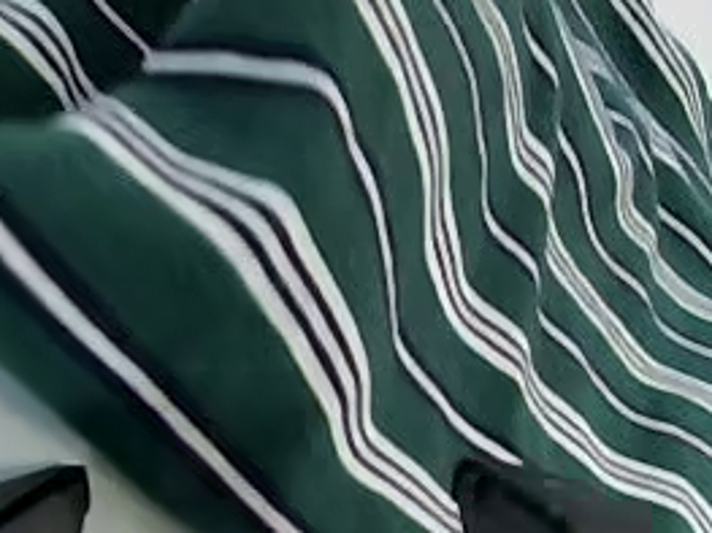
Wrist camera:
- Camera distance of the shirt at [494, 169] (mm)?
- Its depth is about 179 millimeters.
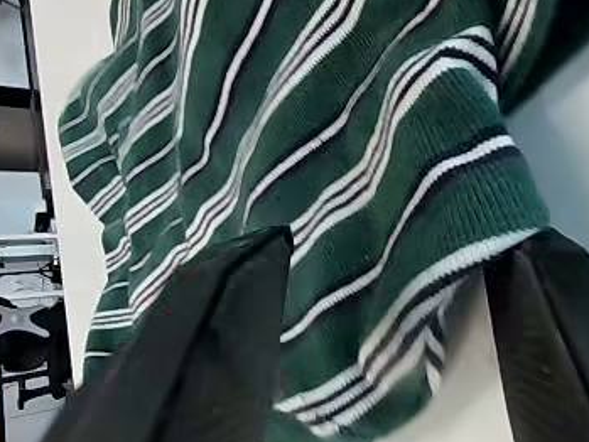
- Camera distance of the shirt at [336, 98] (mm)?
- Its depth is about 115 millimeters.
